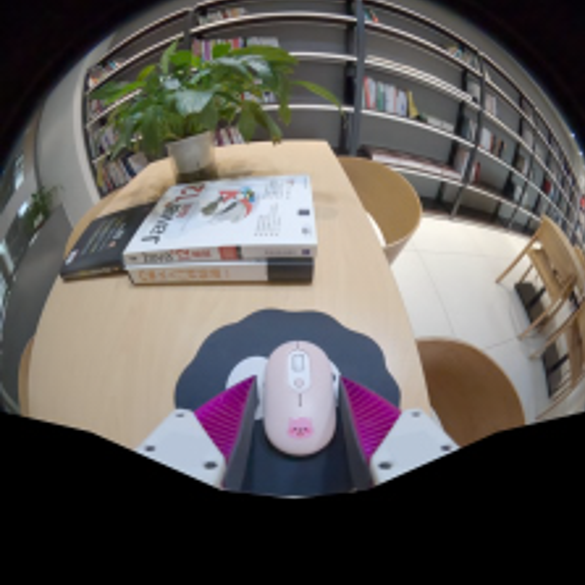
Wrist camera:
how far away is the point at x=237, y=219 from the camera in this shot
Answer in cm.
Around 28.3 centimetres.
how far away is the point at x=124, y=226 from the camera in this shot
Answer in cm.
Around 33.5 centimetres.
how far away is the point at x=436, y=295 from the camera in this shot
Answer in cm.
Around 122.7 centimetres.
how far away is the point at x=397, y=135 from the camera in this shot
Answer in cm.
Around 146.3 centimetres.
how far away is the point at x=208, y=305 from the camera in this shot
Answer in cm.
Around 26.3 centimetres.
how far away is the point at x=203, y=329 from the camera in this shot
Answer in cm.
Around 24.4 centimetres.
